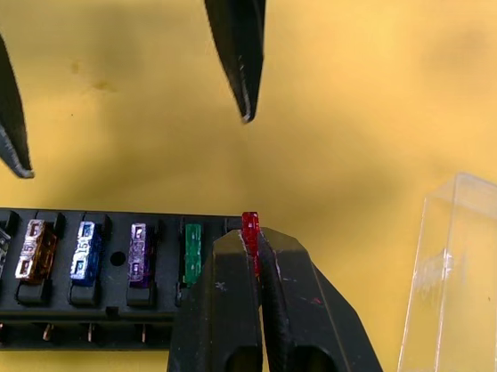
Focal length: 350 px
Q: On a slide of this picture viewed from its printed side, which way from the green fuse at (x=192, y=256) is the blue fuse at (x=85, y=264), right or left?
A: Left
Q: If you scanned the image starting at its right edge, which would you reach last, the blue fuse at (x=85, y=264) or the green fuse at (x=192, y=256)?
A: The blue fuse
